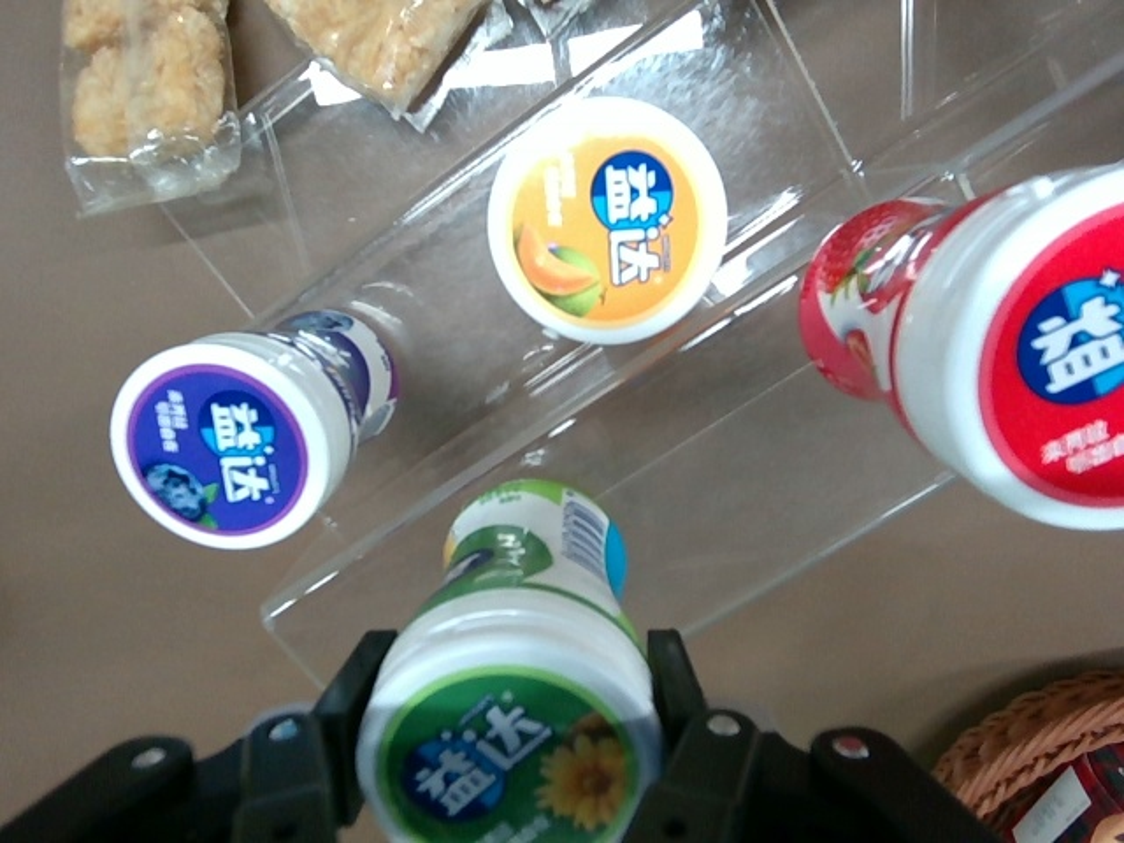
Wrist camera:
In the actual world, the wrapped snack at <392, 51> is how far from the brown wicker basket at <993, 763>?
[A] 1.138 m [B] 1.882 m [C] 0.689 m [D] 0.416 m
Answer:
D
